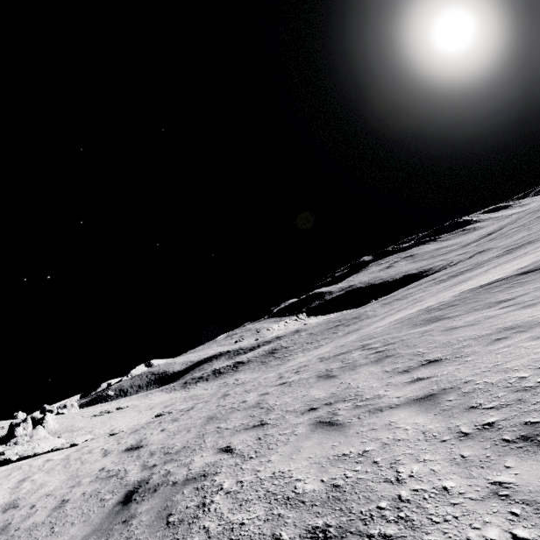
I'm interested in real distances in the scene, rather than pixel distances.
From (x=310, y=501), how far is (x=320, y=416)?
2922 millimetres

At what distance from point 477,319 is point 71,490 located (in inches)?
478

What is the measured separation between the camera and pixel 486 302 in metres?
10.9

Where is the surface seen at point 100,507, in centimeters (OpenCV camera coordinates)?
(-336, 472, 546)

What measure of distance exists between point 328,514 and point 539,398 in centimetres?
237

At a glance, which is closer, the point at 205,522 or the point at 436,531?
the point at 436,531

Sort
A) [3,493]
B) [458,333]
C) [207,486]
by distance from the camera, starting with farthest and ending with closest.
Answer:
[3,493]
[458,333]
[207,486]

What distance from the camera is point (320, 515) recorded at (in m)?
2.45

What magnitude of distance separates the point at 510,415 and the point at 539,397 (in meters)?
0.36

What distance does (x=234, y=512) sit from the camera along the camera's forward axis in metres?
3.07

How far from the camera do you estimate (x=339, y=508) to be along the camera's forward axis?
244cm

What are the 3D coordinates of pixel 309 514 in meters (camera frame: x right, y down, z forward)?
(0.35, 2.23, 2.53)

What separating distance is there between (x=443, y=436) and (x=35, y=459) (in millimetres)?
16181

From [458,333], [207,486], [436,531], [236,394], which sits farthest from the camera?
[236,394]

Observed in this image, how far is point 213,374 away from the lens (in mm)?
63673

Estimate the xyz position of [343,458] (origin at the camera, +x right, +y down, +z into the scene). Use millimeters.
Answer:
(874, 2279, 3359)

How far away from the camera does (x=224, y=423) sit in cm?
796

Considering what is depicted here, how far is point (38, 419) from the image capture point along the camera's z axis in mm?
38127

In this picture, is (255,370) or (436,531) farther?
(255,370)

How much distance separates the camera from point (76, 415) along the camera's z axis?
49390 mm

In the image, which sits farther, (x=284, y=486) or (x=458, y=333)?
(x=458, y=333)

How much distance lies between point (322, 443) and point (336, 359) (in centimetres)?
779

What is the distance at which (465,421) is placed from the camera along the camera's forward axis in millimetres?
3099
